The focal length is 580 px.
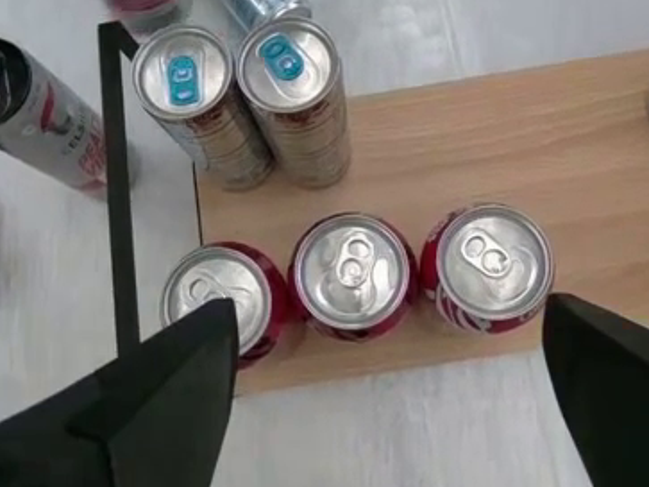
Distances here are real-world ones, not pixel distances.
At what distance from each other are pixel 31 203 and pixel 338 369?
0.946 feet

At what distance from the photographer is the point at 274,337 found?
28.4cm

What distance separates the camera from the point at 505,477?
408mm

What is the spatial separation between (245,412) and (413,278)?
210 mm

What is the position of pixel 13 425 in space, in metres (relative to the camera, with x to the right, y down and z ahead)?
(-0.033, 0.019, 0.062)

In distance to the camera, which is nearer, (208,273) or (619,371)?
(619,371)

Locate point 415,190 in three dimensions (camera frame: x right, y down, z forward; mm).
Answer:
(64, -37, 404)

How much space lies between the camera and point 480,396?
1.374ft

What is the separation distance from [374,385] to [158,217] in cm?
21.3

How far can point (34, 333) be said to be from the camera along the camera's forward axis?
45.5cm

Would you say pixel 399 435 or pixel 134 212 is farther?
pixel 134 212

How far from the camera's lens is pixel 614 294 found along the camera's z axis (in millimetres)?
380

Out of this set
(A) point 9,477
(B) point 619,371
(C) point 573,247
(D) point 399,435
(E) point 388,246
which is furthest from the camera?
(D) point 399,435

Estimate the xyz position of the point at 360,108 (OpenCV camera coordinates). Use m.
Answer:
(0.026, -0.098, 0.417)

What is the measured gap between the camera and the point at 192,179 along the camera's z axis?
465 millimetres

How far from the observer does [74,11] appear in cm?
50.1

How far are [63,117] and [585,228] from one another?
0.344 m

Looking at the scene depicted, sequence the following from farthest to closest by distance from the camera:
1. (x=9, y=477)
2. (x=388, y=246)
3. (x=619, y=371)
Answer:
(x=388, y=246), (x=619, y=371), (x=9, y=477)

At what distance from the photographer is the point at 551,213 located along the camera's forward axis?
1.290 ft

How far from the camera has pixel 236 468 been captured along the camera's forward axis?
1.394ft

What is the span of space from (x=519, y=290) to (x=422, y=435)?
190 mm

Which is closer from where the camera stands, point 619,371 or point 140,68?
point 619,371

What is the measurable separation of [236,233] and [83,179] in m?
0.117
